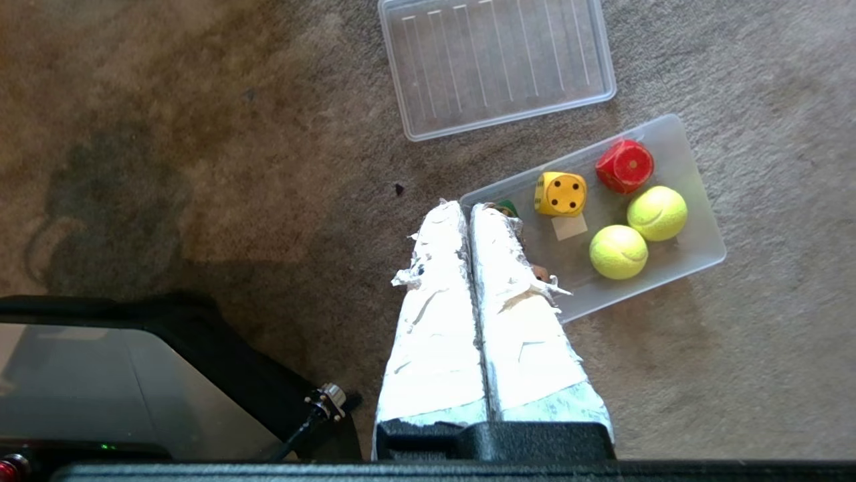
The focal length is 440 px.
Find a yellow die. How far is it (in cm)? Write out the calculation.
Pixel: (563, 189)
Edges: (535, 192), (586, 196)
Size in the image = sqrt((586 - 535)^2 + (196 - 192)^2) = 51 px
Real size: about 5.9 cm
Distance from the camera = focal length * real size / size in the image = 440 * 5.9 / 51 = 50.9 cm
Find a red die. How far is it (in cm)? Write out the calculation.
Pixel: (625, 165)
Edges: (607, 185), (644, 148)
Size in the image = sqrt((644 - 607)^2 + (185 - 148)^2) = 52 px
Real size: about 5.9 cm
Distance from the camera = focal length * real size / size in the image = 440 * 5.9 / 52 = 49.9 cm
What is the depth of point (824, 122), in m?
0.518
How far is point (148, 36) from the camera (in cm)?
56.6
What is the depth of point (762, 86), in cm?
52.2
